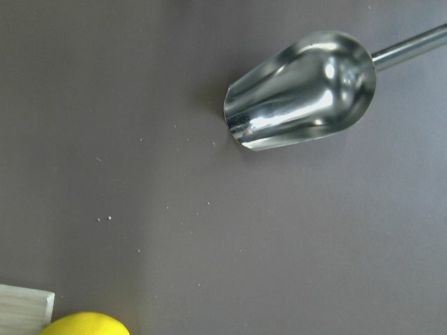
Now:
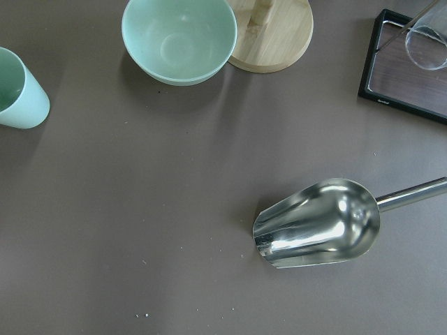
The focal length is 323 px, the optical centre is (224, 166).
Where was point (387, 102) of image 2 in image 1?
out of view
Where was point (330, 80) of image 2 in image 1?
out of view
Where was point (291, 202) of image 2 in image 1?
[266, 70]
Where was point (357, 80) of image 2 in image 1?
out of view
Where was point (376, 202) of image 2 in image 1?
[371, 58]
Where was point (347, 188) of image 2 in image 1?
[335, 46]
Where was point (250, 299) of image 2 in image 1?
[227, 190]
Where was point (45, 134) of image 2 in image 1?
out of view
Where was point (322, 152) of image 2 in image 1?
[303, 10]
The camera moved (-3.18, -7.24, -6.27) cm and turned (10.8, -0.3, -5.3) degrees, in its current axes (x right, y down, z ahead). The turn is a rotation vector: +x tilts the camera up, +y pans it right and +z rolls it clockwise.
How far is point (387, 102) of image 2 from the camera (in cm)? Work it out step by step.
Same point in image 1: out of view, so can't triangulate
Depth by eye ~ 44.6 cm
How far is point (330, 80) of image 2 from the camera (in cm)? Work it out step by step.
Same point in image 1: out of view, so can't triangulate
Depth by eye ~ 45.0 cm
